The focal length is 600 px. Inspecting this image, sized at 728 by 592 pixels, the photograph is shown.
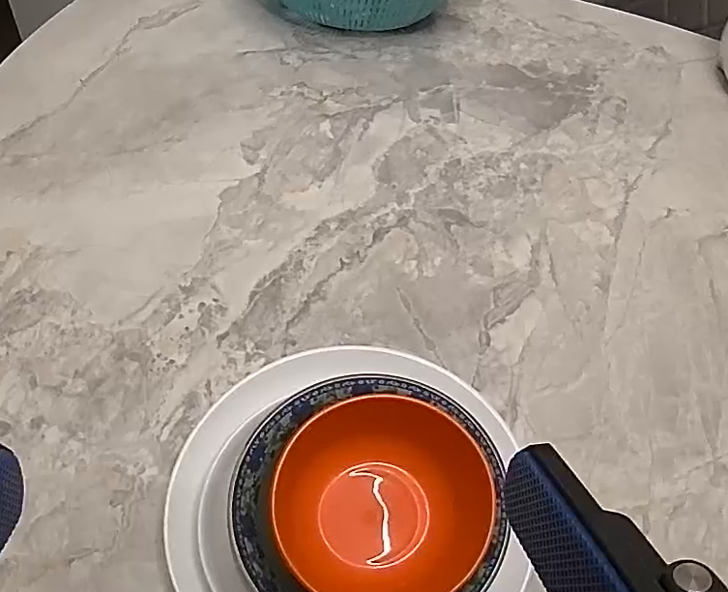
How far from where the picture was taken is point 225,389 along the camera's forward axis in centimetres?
37.8

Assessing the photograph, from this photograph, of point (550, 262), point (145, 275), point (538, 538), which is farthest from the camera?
point (550, 262)

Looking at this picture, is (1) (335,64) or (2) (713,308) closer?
(2) (713,308)

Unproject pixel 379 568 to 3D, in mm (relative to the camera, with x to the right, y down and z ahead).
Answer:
(12, 139, 284)

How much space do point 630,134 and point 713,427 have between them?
1.021 ft

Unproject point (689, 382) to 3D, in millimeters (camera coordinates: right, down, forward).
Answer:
(269, 70, 430)

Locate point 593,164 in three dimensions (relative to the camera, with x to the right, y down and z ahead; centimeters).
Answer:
(22.4, -12.3, 53.6)

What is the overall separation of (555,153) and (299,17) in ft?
1.00

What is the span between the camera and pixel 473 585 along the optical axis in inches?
11.06

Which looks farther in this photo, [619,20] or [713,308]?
[619,20]

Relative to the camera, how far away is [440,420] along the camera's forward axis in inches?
11.82

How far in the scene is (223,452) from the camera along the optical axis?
1.071ft

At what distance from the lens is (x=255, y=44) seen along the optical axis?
55.8 centimetres

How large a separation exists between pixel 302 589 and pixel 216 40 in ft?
1.69

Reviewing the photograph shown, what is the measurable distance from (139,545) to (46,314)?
17.9 cm

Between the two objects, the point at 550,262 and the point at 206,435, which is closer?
the point at 206,435

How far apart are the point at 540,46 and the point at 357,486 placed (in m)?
0.54

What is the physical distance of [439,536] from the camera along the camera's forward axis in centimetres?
29.5

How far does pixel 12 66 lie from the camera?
0.51 metres

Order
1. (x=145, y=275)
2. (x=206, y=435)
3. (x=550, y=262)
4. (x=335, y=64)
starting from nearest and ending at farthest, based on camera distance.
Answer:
1. (x=206, y=435)
2. (x=145, y=275)
3. (x=550, y=262)
4. (x=335, y=64)

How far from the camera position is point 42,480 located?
12.83 inches

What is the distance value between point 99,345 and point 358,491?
20.6 cm

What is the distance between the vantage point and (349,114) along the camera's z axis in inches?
20.45
